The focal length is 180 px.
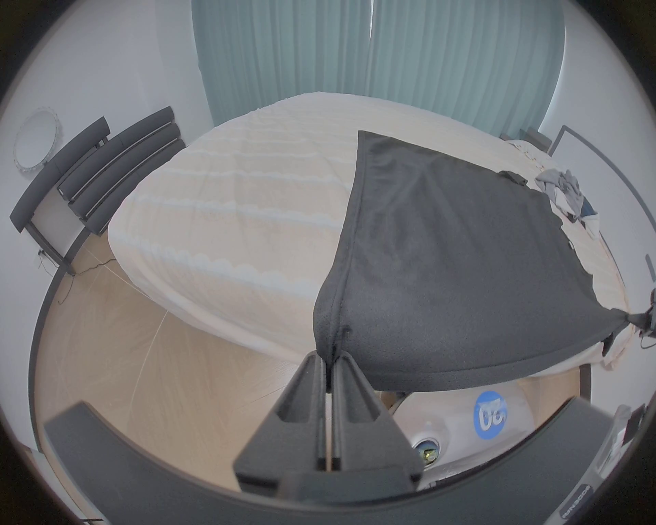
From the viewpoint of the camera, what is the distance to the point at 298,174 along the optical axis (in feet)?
0.780

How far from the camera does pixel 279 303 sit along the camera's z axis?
154 millimetres

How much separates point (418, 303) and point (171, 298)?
0.302 meters

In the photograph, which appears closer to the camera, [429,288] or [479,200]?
[429,288]

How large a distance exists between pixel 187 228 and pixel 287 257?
5.46 inches

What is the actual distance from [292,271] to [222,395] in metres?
0.541

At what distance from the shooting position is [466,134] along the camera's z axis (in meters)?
0.566

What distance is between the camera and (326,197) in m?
0.209

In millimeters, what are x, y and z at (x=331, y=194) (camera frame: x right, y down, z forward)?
(6, -84, 211)

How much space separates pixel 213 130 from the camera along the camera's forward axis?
363 mm

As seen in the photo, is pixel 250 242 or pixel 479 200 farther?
pixel 479 200

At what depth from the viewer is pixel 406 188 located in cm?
22.1

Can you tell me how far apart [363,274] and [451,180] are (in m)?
0.263

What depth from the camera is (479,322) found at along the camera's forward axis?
118mm

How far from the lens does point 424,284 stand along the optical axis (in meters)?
0.138

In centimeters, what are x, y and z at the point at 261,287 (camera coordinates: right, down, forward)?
(-6.0, 2.3, 15.5)

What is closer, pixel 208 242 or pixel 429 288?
pixel 429 288

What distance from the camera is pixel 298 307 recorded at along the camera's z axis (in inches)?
5.99

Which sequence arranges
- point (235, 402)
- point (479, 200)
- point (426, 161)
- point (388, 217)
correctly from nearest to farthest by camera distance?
point (388, 217), point (479, 200), point (426, 161), point (235, 402)

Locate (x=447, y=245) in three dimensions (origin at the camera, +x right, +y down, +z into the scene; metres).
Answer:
(0.123, -0.017, 0.161)

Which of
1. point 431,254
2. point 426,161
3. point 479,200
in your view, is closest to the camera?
point 431,254

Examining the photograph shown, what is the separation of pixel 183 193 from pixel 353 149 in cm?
30.0

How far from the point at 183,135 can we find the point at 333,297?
7.312 feet
